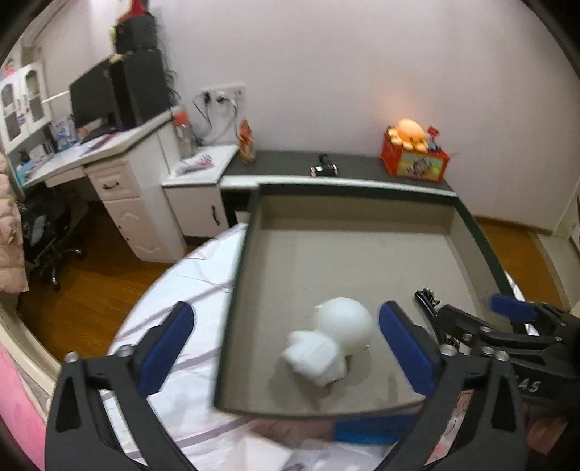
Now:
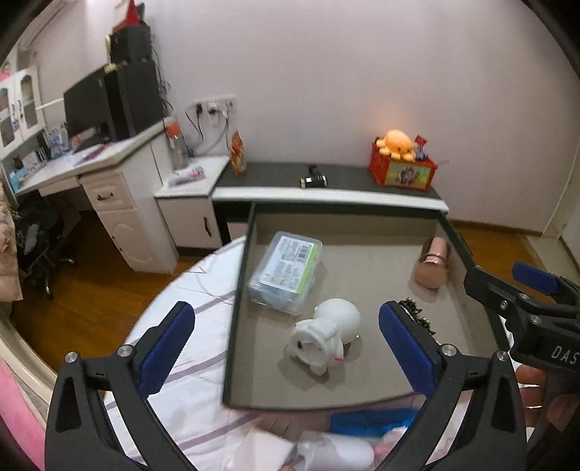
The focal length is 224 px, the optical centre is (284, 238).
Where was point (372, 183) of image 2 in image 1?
[384, 173]
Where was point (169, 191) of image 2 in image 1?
[176, 180]
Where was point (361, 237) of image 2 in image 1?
[373, 224]
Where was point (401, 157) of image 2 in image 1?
[413, 147]
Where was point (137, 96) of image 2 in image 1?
[143, 85]
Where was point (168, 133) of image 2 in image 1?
[175, 121]
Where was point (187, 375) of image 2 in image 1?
[179, 370]
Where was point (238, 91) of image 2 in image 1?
[247, 80]
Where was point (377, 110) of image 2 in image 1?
[388, 99]
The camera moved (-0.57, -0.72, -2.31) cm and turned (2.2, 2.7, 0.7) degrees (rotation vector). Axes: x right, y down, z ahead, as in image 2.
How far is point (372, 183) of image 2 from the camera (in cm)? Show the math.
In image 1: (384, 173)
Lens distortion: too large to triangulate
Depth ≈ 106.0 cm
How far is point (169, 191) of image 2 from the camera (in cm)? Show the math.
In image 1: (176, 180)
Lens distortion: too large to triangulate
Depth ≈ 95.6 cm
